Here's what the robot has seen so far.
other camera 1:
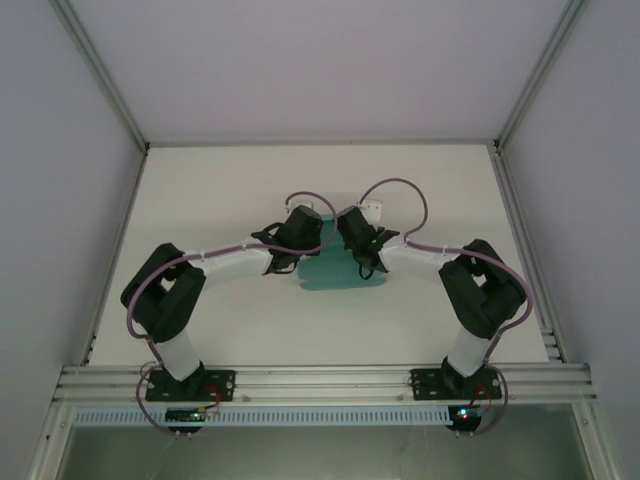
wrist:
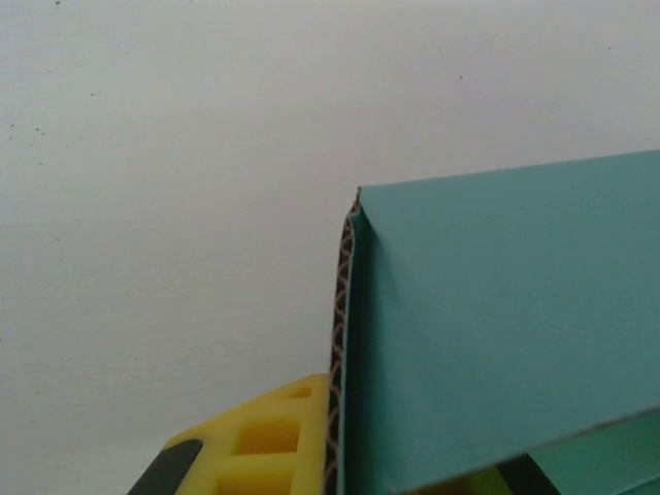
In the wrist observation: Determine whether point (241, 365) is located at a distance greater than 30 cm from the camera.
nope
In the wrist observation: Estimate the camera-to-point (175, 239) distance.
approx. 16.6 cm
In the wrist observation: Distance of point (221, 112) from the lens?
approx. 18.6 cm
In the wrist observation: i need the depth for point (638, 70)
approx. 23.6 cm
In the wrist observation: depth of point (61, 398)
approx. 14.3 cm
